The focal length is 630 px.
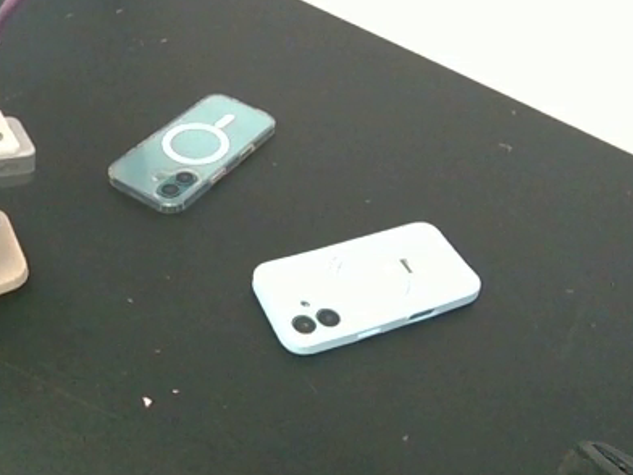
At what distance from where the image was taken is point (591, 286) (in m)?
0.483

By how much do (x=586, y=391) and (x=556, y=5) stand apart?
0.352 metres

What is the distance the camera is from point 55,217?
46.4 cm

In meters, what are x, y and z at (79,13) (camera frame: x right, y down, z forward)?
(-0.266, -0.252, 0.690)

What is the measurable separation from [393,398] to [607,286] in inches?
7.80

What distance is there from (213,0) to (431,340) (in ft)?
1.657

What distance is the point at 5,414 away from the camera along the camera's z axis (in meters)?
0.348

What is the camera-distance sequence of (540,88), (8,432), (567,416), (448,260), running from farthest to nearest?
(540,88) > (448,260) > (567,416) > (8,432)

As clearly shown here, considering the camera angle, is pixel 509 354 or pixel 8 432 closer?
pixel 8 432

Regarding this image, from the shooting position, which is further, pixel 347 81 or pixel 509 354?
pixel 347 81

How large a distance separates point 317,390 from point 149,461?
0.109 m

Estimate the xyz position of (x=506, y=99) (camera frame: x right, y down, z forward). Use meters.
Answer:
(0.184, -0.135, 0.652)

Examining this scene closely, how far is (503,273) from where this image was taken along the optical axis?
480 mm

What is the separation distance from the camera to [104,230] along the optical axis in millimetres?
462

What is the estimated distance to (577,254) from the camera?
50.5cm

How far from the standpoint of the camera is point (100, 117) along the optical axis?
0.560 metres

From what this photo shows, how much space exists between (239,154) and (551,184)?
0.870ft

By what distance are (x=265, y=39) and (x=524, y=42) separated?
0.851 feet

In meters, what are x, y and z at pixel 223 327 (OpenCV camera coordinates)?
(-0.062, 0.059, 0.413)

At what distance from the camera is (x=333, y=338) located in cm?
40.6

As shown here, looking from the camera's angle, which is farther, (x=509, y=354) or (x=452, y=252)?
(x=452, y=252)

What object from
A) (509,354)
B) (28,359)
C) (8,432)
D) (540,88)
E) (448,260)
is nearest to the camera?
(8,432)

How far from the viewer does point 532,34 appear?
24.32 inches
